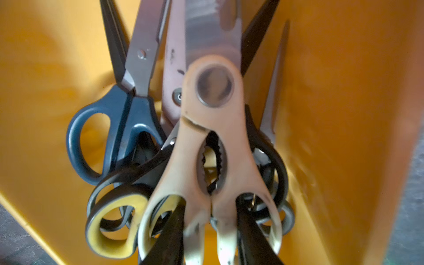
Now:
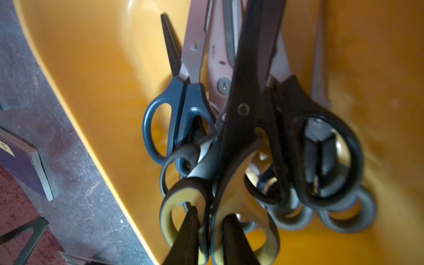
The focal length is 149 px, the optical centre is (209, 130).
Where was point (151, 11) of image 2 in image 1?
out of view
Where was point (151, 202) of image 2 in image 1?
[79, 220]
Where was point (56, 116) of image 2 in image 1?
out of view
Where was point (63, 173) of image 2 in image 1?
out of view
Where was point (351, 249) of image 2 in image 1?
hidden
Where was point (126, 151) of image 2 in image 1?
[42, 162]
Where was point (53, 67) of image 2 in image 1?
out of view
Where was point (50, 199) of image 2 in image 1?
out of view
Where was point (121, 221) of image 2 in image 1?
hidden
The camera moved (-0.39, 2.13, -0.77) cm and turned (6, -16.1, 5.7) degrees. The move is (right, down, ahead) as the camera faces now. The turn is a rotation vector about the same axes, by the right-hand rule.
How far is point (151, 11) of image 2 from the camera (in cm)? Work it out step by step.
Same point in image 1: out of view, so can't triangulate
Depth ~ 12.0 cm
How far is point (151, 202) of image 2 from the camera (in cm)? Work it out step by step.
Same point in image 1: (79, 220)
Lens distortion: small, but non-square pixels can throw off triangulation
Depth ~ 12.3 cm
